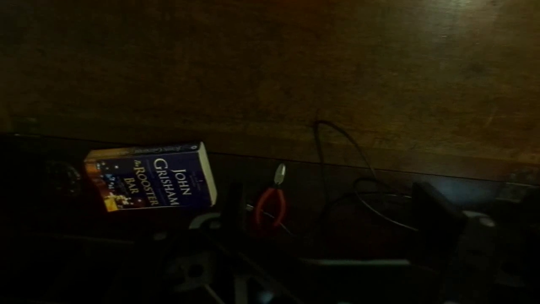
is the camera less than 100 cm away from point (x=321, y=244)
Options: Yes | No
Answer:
Yes
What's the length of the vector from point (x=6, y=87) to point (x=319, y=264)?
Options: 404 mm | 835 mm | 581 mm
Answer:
581 mm
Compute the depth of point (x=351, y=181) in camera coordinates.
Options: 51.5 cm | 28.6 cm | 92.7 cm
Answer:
51.5 cm
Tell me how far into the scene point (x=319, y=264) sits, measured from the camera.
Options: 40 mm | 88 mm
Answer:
88 mm
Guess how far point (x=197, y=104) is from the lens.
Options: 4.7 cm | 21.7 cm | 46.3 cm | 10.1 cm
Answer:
46.3 cm
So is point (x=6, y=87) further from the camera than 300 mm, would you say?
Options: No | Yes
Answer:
Yes
